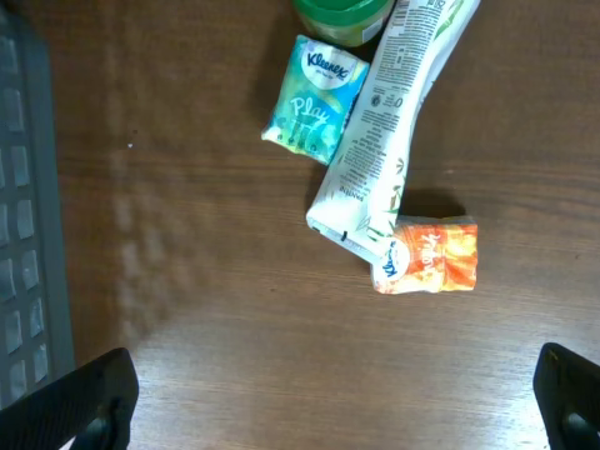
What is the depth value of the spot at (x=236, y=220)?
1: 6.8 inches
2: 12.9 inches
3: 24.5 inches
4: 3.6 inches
2
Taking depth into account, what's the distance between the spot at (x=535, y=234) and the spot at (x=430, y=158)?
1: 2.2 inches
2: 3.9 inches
2
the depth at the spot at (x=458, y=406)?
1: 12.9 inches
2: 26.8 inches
1
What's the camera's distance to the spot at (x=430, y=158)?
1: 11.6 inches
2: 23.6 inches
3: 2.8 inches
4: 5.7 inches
1
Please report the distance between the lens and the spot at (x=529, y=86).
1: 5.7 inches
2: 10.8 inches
2
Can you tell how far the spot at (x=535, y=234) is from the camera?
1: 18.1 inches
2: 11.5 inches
2
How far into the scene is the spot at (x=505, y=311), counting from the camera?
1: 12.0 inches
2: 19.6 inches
1
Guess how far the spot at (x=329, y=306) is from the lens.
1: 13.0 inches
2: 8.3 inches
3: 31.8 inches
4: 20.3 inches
1
